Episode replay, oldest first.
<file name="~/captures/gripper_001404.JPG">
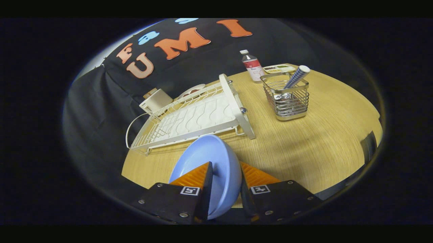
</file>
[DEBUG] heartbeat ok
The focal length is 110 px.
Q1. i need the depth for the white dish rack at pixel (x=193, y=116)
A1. 40.6 cm

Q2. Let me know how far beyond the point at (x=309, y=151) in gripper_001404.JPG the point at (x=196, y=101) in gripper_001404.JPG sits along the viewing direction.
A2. 33.4 cm

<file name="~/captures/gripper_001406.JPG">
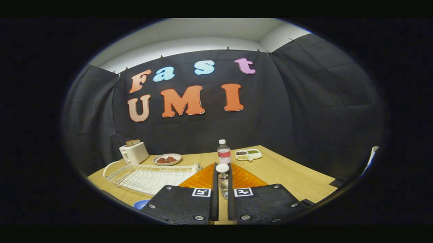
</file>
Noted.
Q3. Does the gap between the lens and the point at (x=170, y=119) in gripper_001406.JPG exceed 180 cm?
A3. no

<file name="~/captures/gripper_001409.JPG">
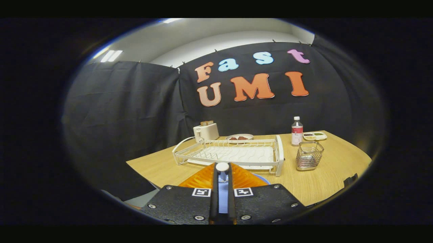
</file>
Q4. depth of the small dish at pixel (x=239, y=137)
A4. 78.9 cm

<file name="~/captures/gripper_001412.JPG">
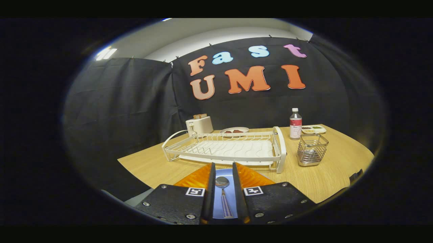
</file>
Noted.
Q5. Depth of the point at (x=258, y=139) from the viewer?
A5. 55.0 cm

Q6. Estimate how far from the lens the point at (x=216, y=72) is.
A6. 87.3 cm

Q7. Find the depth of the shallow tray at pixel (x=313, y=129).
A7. 48.3 cm

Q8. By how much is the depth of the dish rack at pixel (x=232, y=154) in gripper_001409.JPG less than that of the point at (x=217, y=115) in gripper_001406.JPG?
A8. 28.1 cm

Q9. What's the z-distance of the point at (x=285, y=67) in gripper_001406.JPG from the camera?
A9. 71.4 cm

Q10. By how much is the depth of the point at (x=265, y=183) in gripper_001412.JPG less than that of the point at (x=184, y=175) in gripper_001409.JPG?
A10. 27.4 cm

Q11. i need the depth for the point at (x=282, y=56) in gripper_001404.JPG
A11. 49.9 cm

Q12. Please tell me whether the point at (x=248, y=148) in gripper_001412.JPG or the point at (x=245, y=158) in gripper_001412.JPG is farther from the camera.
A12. the point at (x=248, y=148) in gripper_001412.JPG

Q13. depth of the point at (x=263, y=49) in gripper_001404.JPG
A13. 48.7 cm

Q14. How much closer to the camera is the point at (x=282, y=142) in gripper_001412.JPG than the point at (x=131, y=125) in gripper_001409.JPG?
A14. 53.3 cm

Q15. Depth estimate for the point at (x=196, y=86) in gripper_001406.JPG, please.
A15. 77.2 cm

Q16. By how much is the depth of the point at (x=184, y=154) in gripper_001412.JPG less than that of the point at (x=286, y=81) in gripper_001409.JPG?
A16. 29.3 cm

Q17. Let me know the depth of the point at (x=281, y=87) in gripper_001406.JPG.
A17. 78.8 cm

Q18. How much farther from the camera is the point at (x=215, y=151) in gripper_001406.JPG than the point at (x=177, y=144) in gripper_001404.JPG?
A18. 46.5 cm

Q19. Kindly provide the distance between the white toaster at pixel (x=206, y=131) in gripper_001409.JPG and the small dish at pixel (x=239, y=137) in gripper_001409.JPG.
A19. 24.5 cm

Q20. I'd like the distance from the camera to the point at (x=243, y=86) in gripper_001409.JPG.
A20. 85.8 cm

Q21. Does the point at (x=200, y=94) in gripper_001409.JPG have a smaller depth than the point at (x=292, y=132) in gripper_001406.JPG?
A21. no

